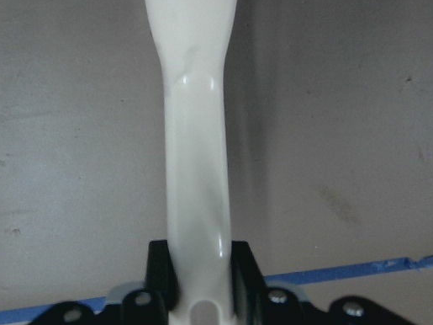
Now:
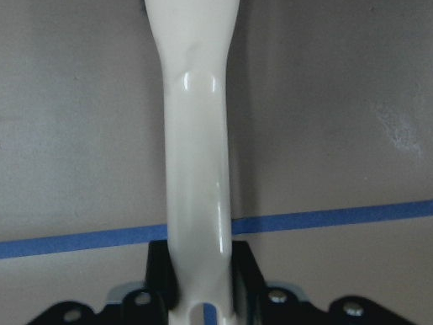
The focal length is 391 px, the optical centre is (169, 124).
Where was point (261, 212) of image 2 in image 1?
hidden
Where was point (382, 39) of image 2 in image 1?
[324, 136]
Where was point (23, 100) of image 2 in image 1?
[39, 195]
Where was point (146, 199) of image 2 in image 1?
[140, 269]
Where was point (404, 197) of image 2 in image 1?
[352, 259]
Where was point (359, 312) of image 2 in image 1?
on the gripper
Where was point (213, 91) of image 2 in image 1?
moved
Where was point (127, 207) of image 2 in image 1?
[124, 276]
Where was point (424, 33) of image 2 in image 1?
[358, 130]
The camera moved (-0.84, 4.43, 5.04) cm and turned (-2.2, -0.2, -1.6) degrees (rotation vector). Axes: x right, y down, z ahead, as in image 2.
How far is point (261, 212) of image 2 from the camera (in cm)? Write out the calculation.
In image 1: hidden, so can't triangulate
Estimated depth ≈ 21.6 cm
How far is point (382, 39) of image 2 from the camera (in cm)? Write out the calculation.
In image 1: (324, 136)
Lens distortion: small
With the camera's turn undone = (324, 136) rotated by (2.2, 0.2, 1.6) degrees = (325, 125)
Disparity in y = 125 − 39 = 86 px
Pixels from centre = 125 − 124 = 1 px
Depth = (focal length × move down − pixels from centre × move ahead) ÷ disparity = (391 × 4.43 − 1 × 5.04) ÷ 86 = (1732.13 − 5.04) ÷ 86 = 1727.09 ÷ 86 = 20.1 cm
